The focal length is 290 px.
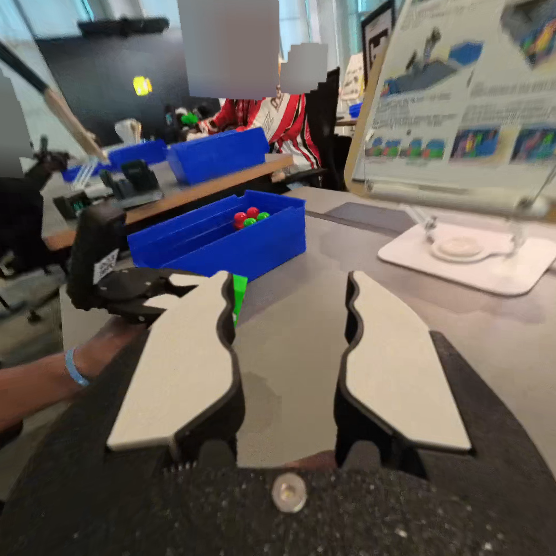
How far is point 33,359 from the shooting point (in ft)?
5.91

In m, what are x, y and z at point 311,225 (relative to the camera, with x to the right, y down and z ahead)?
(0.087, -0.126, 0.701)

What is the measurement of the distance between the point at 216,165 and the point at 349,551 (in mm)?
964

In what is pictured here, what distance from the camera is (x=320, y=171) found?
1381 mm

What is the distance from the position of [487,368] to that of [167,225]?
1.903 feet

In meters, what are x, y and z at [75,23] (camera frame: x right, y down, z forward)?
(-2.483, -3.152, 3.918)

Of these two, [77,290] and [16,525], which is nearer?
[16,525]

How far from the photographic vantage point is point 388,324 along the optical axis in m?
0.09

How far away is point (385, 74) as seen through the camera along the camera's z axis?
1.402 feet

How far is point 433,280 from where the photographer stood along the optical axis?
0.41 m

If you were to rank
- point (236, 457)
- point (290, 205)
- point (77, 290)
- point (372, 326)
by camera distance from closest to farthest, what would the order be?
point (372, 326) < point (236, 457) < point (77, 290) < point (290, 205)

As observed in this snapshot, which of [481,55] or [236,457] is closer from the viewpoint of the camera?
[236,457]

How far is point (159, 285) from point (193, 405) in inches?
11.76

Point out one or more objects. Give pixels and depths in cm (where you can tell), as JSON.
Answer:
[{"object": "blue bin", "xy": [217, 245], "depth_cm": 45.3}, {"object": "green block", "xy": [239, 293]}]

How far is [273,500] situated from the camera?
4.7 cm

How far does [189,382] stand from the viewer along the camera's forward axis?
0.07 metres

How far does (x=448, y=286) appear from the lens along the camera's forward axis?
0.40 metres

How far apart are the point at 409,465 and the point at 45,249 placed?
237.6 centimetres
